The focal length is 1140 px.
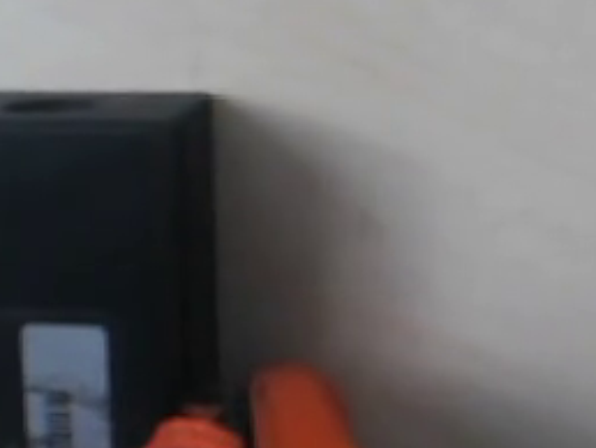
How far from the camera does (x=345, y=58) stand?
129 mm

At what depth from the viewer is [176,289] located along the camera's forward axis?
0.348 feet

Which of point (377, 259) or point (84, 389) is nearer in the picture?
point (84, 389)

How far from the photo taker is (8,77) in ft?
0.446

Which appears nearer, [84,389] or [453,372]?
[84,389]

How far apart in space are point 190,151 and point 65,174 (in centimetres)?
1.4

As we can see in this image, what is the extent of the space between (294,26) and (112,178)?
0.120 ft

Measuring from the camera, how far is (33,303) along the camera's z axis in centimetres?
10.6

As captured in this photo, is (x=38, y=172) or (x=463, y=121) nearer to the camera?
(x=38, y=172)

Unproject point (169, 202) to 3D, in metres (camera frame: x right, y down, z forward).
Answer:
(-0.012, -0.002, 0.103)

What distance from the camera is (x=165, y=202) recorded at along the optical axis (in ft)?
0.339

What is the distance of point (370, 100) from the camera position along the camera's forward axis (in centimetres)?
13.0

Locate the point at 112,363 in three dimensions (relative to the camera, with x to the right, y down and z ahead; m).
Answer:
(-0.017, 0.013, 0.107)

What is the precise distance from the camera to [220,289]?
138 mm

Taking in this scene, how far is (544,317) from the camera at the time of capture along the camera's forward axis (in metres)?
0.132

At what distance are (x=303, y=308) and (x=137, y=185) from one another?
40 millimetres

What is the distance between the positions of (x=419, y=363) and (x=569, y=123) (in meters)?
0.033

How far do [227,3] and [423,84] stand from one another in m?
0.024

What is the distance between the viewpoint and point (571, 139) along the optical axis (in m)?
0.127

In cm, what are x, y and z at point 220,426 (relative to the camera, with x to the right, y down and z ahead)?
(-0.7, 1.8, 10.5)
